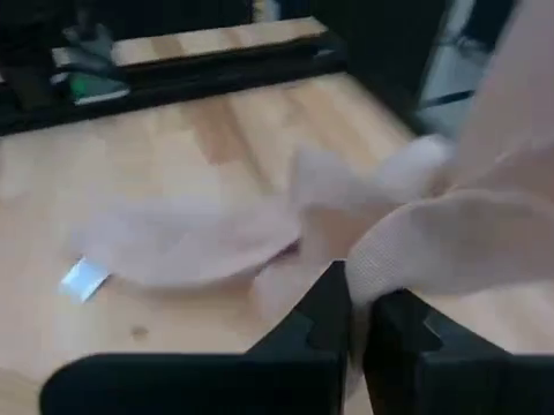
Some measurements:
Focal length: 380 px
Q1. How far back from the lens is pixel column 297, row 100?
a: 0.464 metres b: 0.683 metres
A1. a: 0.464 metres

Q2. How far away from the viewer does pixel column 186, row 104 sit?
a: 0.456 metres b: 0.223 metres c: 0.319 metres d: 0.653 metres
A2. a: 0.456 metres

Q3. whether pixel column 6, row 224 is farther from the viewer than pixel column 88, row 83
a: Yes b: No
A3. b: No

